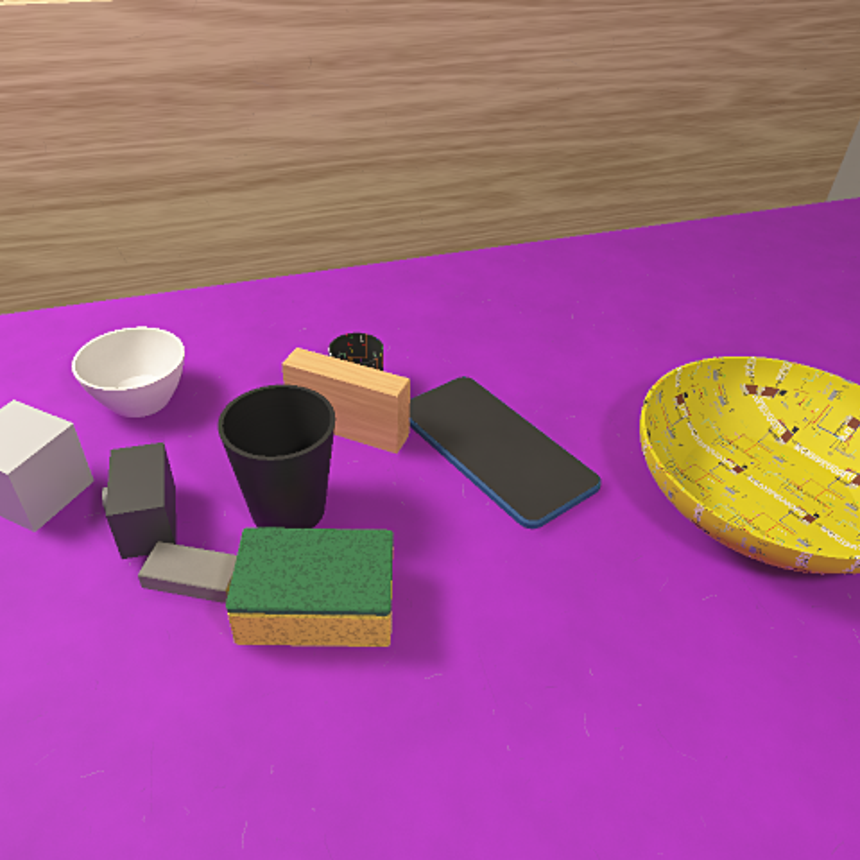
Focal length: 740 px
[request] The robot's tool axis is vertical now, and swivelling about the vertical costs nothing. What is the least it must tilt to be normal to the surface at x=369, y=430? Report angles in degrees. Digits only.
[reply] 90
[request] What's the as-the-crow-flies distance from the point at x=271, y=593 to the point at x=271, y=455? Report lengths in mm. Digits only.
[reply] 126
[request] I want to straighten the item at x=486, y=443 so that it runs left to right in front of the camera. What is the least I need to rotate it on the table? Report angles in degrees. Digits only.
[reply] 52
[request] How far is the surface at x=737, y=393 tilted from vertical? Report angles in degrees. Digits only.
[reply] 38
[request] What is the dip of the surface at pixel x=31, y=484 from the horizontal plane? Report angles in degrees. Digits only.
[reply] 90
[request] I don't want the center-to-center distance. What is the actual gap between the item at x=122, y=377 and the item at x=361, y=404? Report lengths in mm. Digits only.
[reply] 85
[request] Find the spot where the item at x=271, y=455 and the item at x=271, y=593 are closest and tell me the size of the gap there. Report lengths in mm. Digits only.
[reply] 19
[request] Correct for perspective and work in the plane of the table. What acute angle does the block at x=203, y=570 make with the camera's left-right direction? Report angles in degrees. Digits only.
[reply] 10
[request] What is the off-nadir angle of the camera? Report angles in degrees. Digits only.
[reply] 49
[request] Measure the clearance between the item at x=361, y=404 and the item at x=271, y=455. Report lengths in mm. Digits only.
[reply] 49
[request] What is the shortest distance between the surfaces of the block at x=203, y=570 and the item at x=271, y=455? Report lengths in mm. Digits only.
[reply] 30
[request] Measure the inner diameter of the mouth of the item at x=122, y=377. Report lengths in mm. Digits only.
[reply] 81
